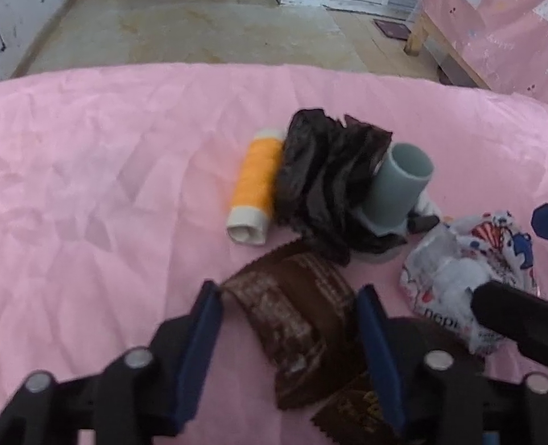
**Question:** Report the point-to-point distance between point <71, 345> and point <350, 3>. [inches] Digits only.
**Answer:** 101.1

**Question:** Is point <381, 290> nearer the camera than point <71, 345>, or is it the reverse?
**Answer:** point <71, 345>

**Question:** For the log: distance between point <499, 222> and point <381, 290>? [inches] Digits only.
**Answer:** 2.4

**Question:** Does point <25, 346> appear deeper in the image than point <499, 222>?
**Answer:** No.

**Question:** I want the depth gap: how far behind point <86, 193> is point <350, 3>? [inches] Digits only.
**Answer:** 75.3

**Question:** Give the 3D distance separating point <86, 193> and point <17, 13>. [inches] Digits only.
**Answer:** 72.9

